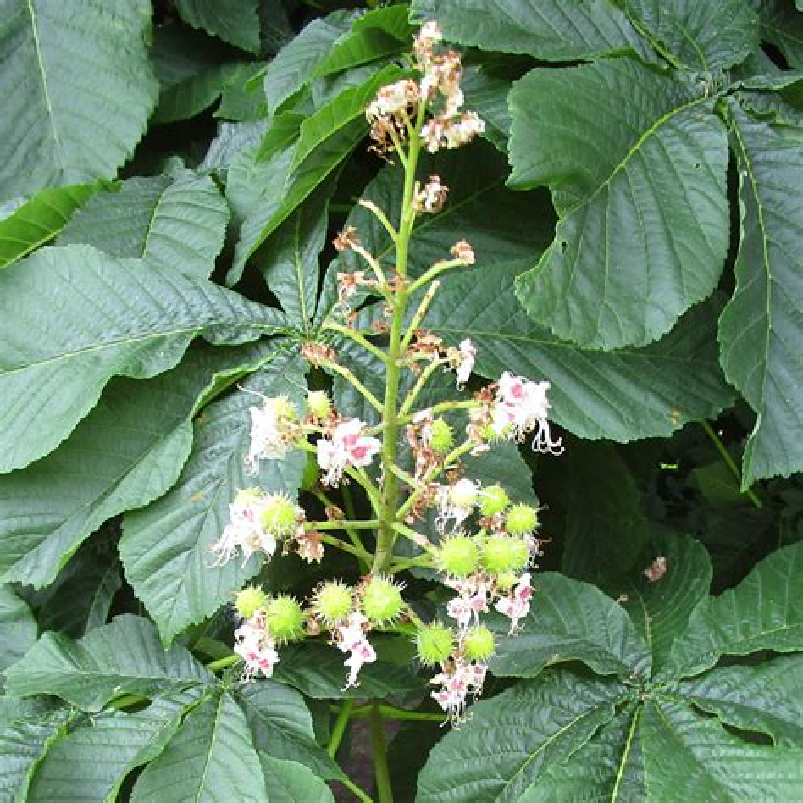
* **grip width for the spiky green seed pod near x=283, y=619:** 1.5 cm
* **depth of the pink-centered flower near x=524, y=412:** 51.6 cm
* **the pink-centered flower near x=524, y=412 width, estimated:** 2.0 cm
